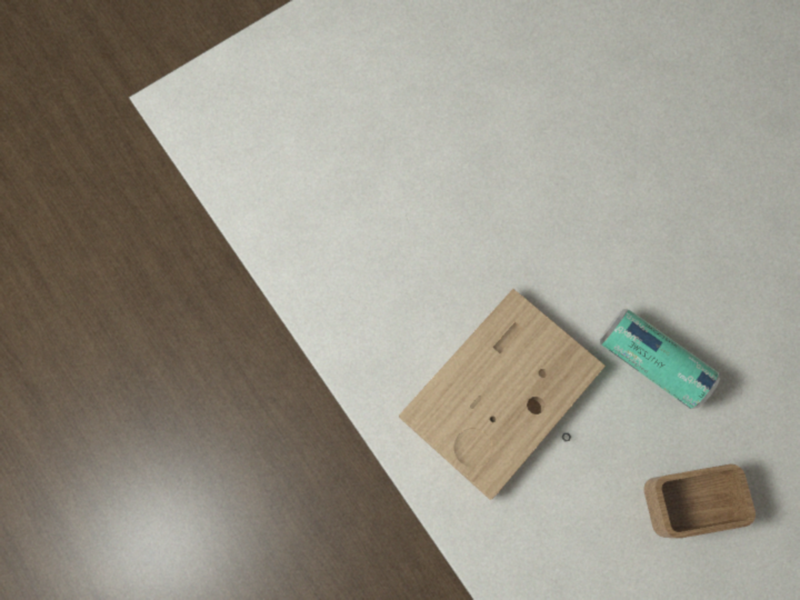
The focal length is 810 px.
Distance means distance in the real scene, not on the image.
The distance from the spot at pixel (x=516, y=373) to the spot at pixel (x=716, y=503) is 0.272 m.
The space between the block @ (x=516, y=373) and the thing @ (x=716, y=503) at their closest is 0.121 m.
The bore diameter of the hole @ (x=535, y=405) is 0.021 m.
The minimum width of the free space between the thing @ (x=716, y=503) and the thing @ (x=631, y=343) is 0.067 m.
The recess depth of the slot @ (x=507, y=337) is 0.008 m.
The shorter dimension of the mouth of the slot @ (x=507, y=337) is 0.012 m.
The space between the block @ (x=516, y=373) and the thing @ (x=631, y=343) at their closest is 0.018 m.
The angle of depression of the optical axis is 75 deg.
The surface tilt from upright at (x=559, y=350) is 90 deg.
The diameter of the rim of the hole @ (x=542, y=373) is 0.011 m.
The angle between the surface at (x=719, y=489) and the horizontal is 0 deg.
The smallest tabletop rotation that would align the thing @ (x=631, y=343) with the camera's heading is 53 deg.
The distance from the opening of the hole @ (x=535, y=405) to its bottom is 0.024 m.
